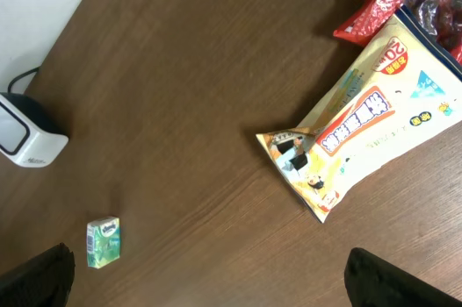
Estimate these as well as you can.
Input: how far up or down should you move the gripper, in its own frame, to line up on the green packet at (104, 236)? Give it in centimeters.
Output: 24.4 cm down
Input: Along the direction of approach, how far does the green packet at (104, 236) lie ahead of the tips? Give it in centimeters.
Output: 30.1 cm
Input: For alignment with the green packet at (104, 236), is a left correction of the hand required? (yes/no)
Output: yes
